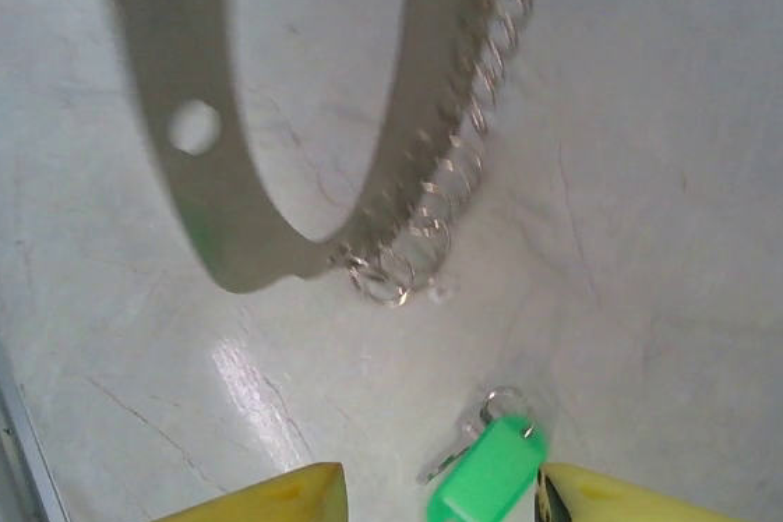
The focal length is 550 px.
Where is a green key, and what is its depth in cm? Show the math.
Location: (483, 476)
Edge pixels: (458, 462), (514, 506)
Apparent size = √((514 - 458)² + (506 - 462)²) = 71 px
Physical size ≈ 2.2 cm
Distance = focal length × physical size / apparent size = 550 × 2.2 / 71 = 17.0 cm
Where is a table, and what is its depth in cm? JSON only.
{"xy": [718, 228], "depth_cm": 18.4}
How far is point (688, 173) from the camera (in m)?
0.19
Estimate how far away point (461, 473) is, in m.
0.18
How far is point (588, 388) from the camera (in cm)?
18.0
